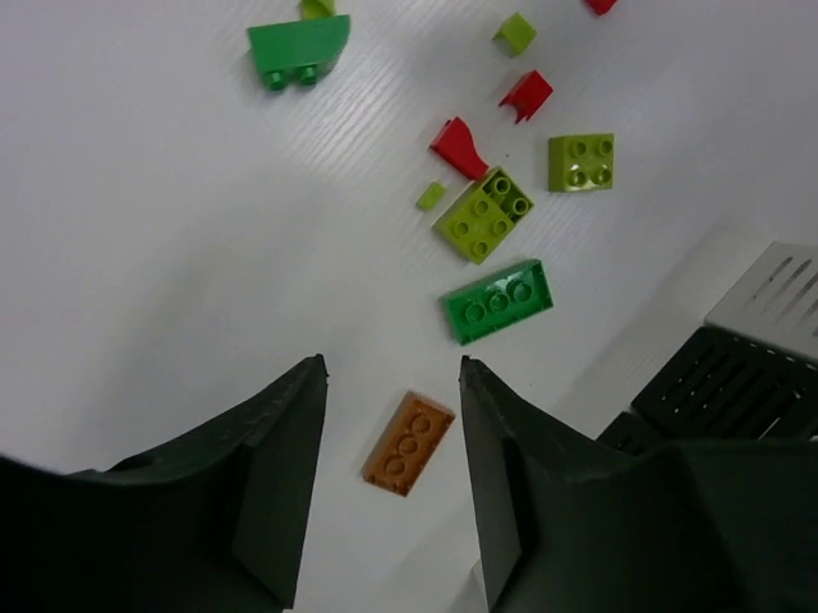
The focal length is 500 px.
How big is the gap between the gripper tips and the green brick located at (580, 160)? Use cm. No need to be exact. Leave out the unit.

20

Which way, and how far, should the hand shift sideways to be centered on the small red lego located at (532, 90)? Use cm. No need to be exact. Leave out the unit. Use signs: + is left.

-7

camera to the brown-orange lego located at (422, 422) distance pls
Use cm. No need to be exact. Leave out the unit.

32

Advance the TCP 9.3 centimeters along its approach direction: would it remain short of the small red lego located at (532, 90)? Reply YES or NO.

YES

